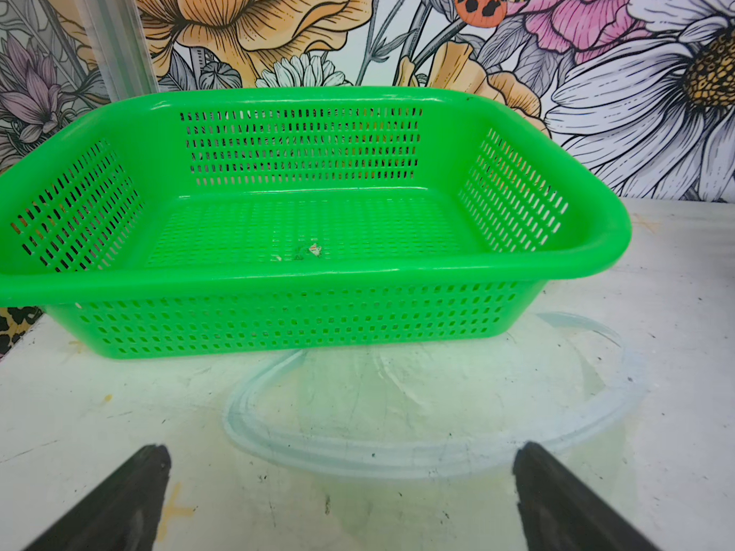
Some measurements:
the spot at column 395, row 215 depth	14.5 inches.
the spot at column 533, row 543 depth	3.7 inches.
the spot at column 64, row 84 depth	12.3 inches.
the spot at column 557, row 74 depth	15.2 inches.
the spot at column 95, row 409 depth	8.2 inches.
